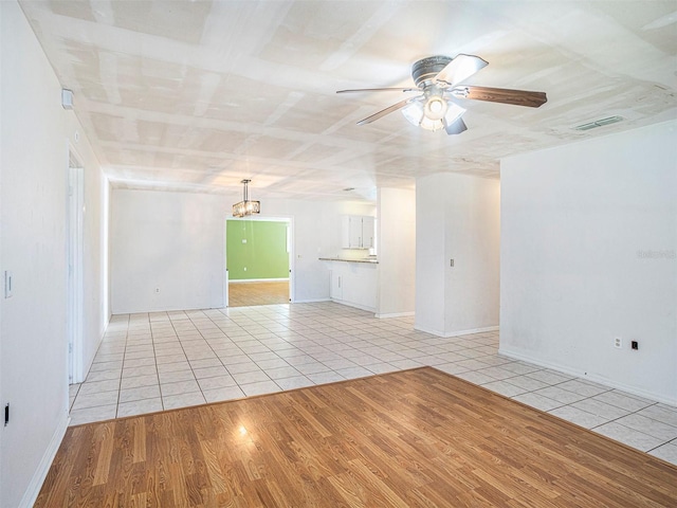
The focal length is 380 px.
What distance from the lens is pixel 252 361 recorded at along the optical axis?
427cm

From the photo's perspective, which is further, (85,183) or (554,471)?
(85,183)

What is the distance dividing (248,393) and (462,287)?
3428 millimetres

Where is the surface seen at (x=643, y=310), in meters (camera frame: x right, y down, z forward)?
(2.65, 0.49, 3.34)

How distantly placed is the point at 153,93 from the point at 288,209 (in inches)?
234

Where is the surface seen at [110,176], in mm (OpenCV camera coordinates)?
(-3429, -1170, 5773)

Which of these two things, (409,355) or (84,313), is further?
(409,355)

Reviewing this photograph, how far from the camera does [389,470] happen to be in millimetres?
2203

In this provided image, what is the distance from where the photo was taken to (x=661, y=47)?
2.02 m

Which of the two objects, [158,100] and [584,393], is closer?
[158,100]

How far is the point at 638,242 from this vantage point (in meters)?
3.37

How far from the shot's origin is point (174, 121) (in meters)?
3.25

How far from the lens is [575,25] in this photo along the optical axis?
184 cm

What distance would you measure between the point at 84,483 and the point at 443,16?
9.83 ft

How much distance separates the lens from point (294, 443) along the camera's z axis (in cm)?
249

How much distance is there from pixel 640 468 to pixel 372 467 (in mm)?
1553

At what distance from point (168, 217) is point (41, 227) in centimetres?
579

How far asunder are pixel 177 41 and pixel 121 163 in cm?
349

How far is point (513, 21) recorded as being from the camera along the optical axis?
1.81 m

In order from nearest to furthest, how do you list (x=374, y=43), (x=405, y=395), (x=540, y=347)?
1. (x=374, y=43)
2. (x=405, y=395)
3. (x=540, y=347)

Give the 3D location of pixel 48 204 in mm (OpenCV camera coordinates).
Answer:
(-1677, -284, 2217)

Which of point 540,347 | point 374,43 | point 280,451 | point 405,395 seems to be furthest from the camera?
point 540,347

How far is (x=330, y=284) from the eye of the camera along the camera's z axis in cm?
906
